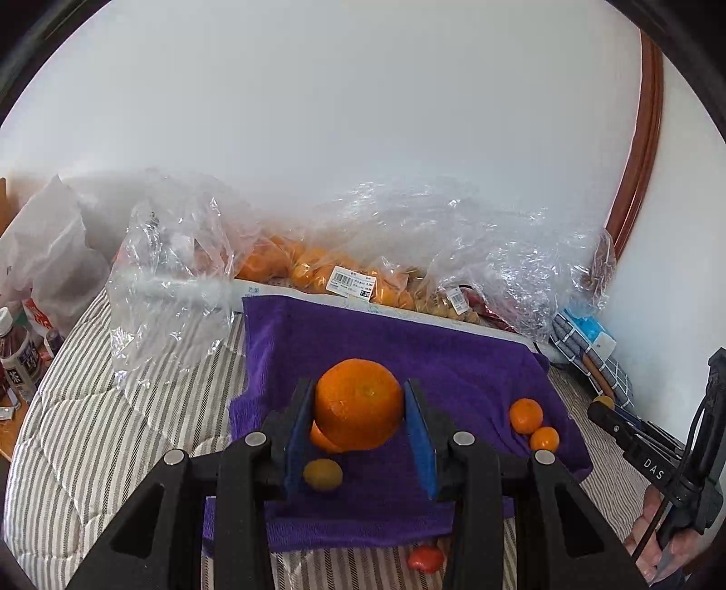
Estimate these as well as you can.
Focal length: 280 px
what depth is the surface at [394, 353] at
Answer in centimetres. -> 29.1 centimetres
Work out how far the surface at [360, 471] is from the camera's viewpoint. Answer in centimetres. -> 18.3 centimetres
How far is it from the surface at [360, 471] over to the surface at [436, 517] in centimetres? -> 6.7 centimetres
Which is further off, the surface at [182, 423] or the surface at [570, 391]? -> the surface at [570, 391]
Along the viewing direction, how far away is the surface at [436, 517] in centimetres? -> 13.7 centimetres
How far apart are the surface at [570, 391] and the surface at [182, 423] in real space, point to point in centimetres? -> 52.6 centimetres
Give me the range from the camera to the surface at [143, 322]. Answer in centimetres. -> 17.9 centimetres
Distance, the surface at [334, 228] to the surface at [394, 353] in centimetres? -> 19.2 centimetres
